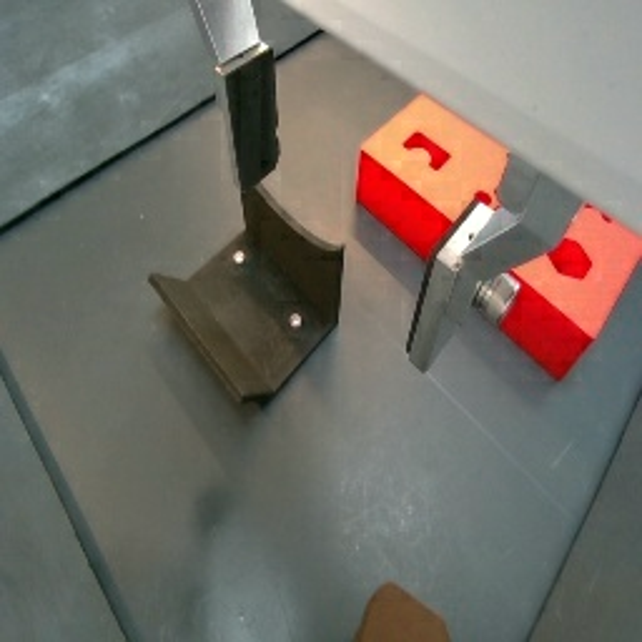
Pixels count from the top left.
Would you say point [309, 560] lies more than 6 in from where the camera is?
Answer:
yep
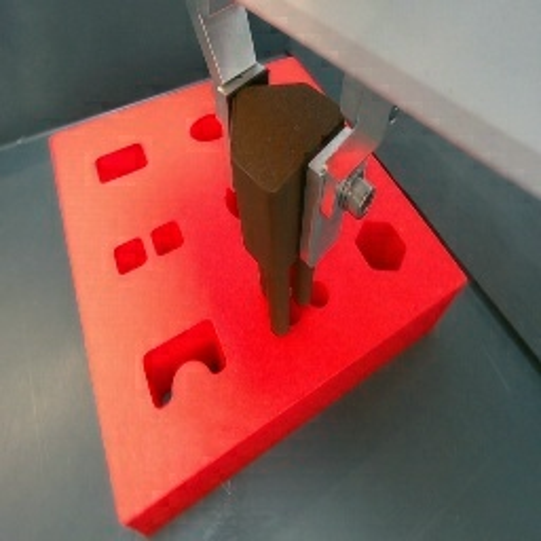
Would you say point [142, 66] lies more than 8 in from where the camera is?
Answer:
yep
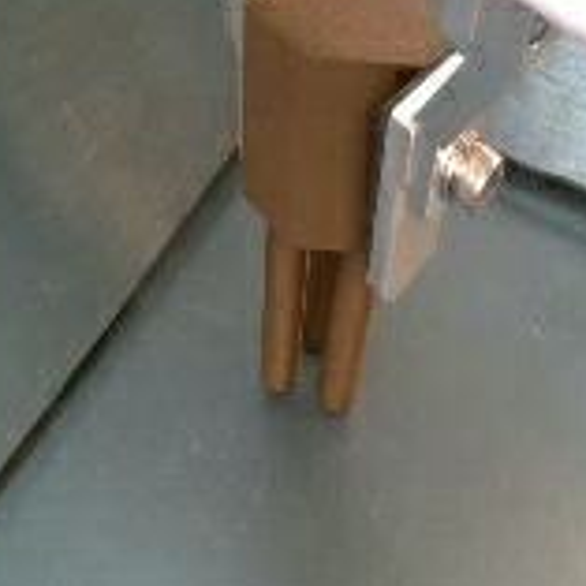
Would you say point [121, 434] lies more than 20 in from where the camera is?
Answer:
nope
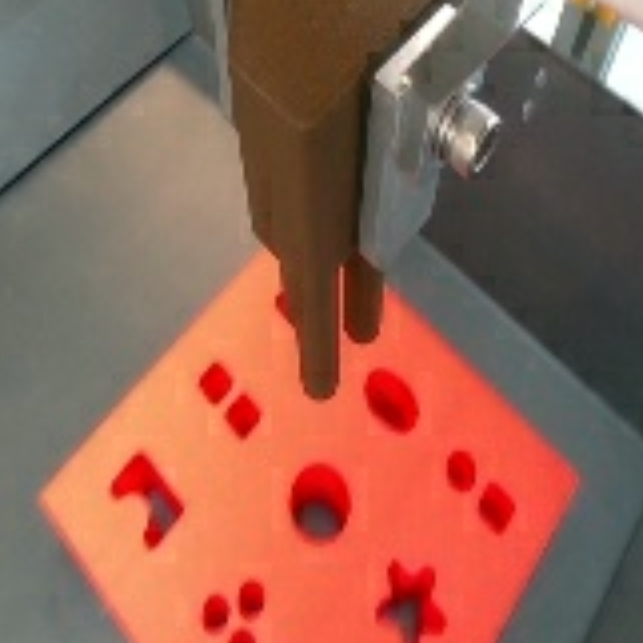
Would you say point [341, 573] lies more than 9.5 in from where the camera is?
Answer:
yep
